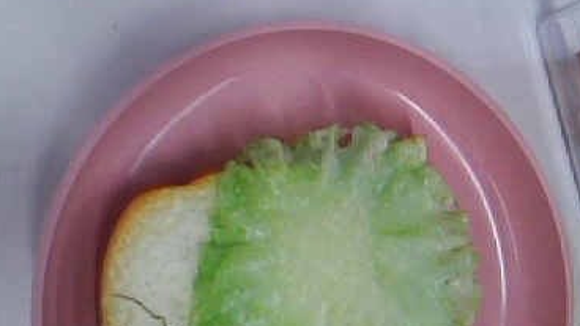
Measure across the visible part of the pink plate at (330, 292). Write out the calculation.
True size: about 20.5 cm
Endpoints: (37, 292), (569, 292)
Size in the image = 569 - 37 = 532 px
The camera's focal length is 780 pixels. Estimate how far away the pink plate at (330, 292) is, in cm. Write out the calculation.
Distance from the camera = focal length * true size / size in the image = 780 * 20.5 / 532 = 30.1 cm
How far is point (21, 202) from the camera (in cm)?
28.4
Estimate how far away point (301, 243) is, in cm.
28.3
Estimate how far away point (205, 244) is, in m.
0.28
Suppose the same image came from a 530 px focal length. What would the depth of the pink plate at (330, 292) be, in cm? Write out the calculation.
Distance from the camera = focal length * true size / size in the image = 530 * 20.5 / 532 = 20.4 cm
